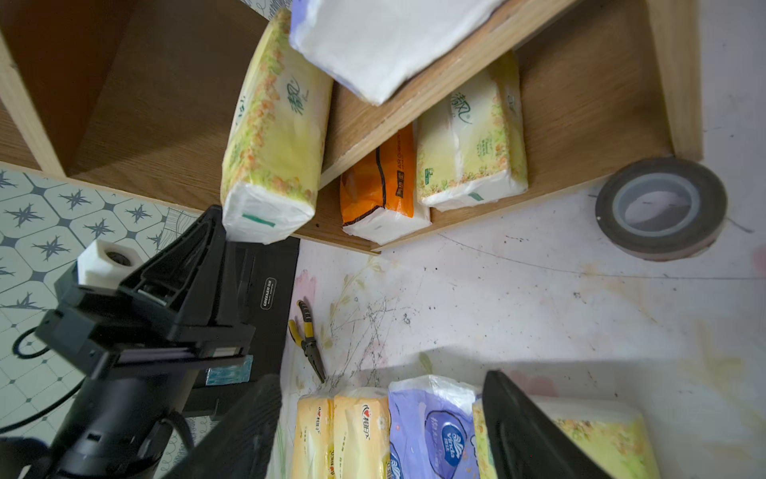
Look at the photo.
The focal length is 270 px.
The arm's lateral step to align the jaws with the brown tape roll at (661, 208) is 188 mm to the right.
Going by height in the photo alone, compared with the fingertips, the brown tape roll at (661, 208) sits higher.
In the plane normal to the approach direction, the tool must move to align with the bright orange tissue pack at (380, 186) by 2 mm to the left and 3 mm up.
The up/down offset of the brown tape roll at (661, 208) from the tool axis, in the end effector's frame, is 22 mm up.
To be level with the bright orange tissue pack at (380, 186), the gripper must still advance 213 mm.
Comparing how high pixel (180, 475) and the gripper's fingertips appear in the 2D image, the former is lower.
